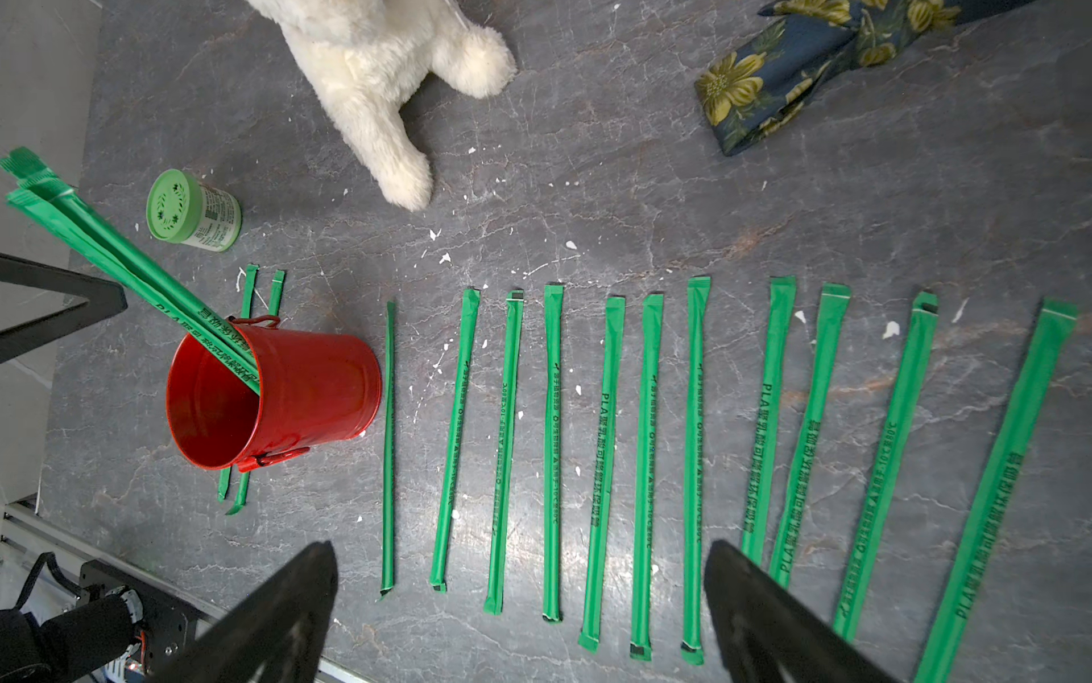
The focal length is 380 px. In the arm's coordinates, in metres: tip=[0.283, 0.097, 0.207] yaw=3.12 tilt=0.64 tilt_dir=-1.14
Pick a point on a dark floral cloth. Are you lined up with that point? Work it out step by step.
Dark floral cloth: at (828, 36)
Spot straight below the gripper: (610, 445)
Gap right in the image: about 0.133 m
Gap up in the image: about 0.232 m
Image right, in the arm's axes = (cos(yaw), sin(yaw)) = (cos(3.12), sin(3.12)) = (-1.000, 0.022)
Image up, in the arm's axes = (-sin(yaw), cos(yaw)) = (-0.022, -1.000)
Move = gap right * image right + gap up * image up = 0.133 * (-1.000, 0.022) + 0.232 * (-0.022, -1.000) = (-0.138, -0.229) m
Target = tip + move = (0.283, 0.097) + (-0.138, -0.229) = (0.145, -0.132) m
Distance to move = sqrt((-0.138)^2 + (-0.229)^2) = 0.267 m
Lined up (within 0.02 m)? 0.267 >= 0.02, so no
